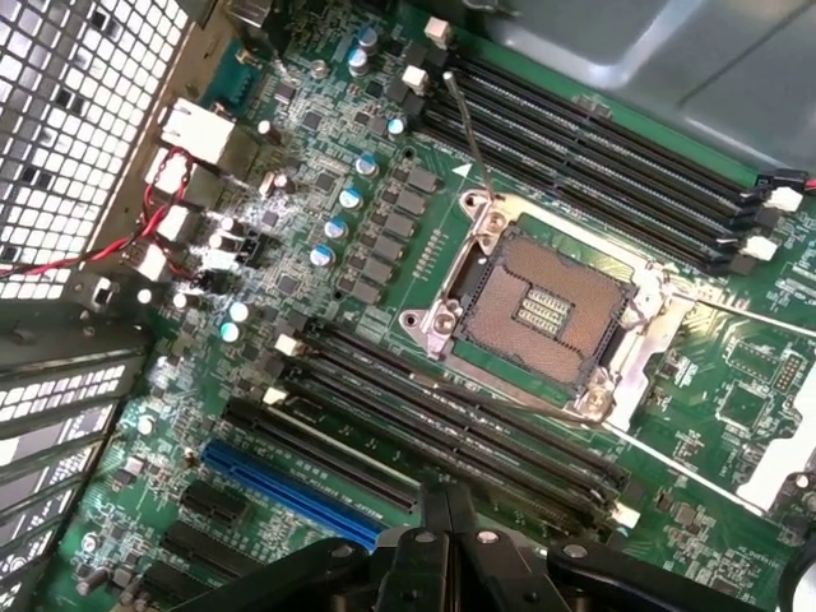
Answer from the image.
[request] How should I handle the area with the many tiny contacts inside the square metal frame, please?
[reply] Avoid touching the tiny contacts, as they are delicate and can bend easily.
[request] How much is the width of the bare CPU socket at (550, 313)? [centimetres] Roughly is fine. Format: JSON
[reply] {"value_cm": 6}
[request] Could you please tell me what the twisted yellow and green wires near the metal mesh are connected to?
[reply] The twisted wires near the metal mesh are actually red and black, and they run down toward the circuit board.
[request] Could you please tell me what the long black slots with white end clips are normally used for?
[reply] They are normally used to hold memory modules.
